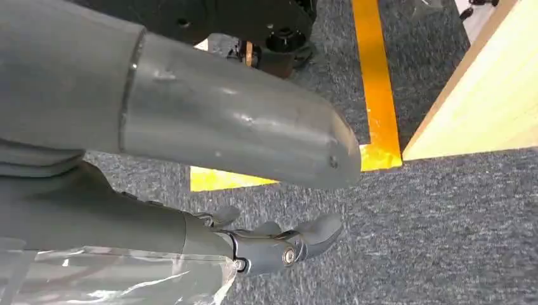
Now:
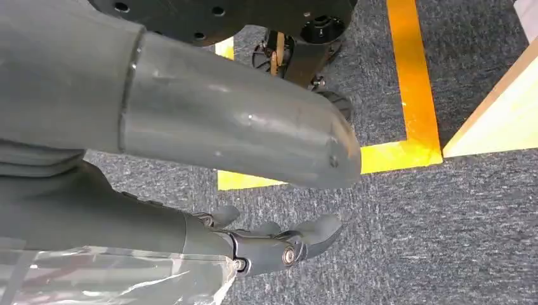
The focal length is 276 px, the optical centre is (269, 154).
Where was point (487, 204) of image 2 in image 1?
[440, 204]
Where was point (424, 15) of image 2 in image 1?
[387, 28]
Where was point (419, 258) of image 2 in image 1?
[380, 254]
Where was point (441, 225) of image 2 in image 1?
[400, 223]
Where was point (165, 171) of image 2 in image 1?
[137, 172]
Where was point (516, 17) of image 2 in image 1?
[465, 34]
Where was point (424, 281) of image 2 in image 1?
[385, 276]
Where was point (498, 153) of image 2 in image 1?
[450, 157]
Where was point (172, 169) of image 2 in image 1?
[144, 171]
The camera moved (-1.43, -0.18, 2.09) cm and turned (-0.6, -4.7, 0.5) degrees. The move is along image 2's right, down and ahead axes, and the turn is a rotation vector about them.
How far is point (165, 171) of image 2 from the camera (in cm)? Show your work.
In image 1: (137, 172)
Lens distortion: small
Corrected for the turn = (137, 172) rotated by (0.6, 4.7, -0.5) degrees = (164, 170)
Disparity in x = 164 − 165 = -1 px, too small to triangulate
Depth by eye ≈ 83.5 cm
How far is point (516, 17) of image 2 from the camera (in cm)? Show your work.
In image 1: (465, 34)
Lens distortion: small
Corrected for the turn = (465, 34) rotated by (0.6, 4.7, -0.5) degrees = (501, 21)
Disparity in x = 501 − 516 = -15 px
Pixels from centre = 501 − 269 = 232 px
Depth = (focal length × move right − pixels from centre × move ahead) / disparity = (276 × (-1.43) − 232 × 2.09) / (-15) = (-394.68 − 484.88) / (-15) = -879.56 / (-15) = 58.6 cm
